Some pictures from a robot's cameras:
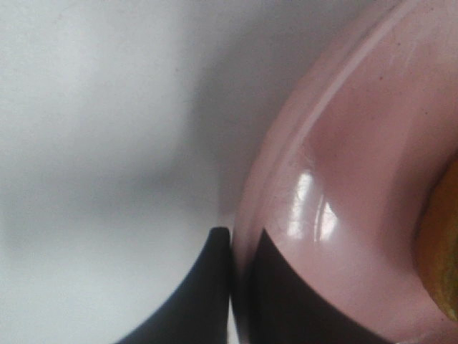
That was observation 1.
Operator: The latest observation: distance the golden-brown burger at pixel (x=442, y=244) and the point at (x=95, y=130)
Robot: Around 13.1cm
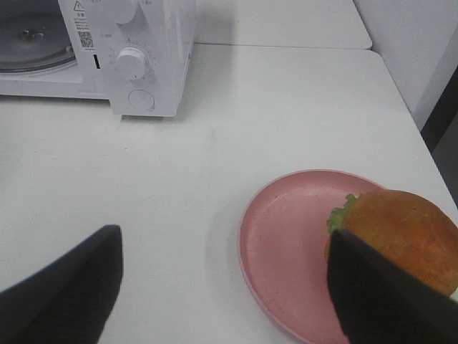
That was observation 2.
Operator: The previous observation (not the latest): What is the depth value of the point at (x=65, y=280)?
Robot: Around 13.1cm
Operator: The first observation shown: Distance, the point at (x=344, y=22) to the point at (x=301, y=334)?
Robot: Around 9.7cm
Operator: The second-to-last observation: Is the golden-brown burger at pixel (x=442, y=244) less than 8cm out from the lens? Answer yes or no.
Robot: No
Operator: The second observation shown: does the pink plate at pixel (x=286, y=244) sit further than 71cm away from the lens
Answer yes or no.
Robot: No
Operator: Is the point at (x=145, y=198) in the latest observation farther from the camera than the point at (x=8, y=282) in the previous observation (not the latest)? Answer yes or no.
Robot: Yes
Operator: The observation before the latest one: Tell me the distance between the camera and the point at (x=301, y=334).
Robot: Around 6.4cm
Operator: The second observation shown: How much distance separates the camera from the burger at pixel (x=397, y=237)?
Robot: Around 26.2cm
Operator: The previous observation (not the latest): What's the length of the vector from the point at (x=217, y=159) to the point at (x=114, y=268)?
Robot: Around 5.7cm
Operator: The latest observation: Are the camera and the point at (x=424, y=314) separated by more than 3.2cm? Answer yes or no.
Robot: Yes
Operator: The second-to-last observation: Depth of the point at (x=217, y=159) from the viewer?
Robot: Around 12.8cm
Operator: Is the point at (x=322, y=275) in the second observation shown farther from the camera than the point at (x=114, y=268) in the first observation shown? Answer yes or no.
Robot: Yes
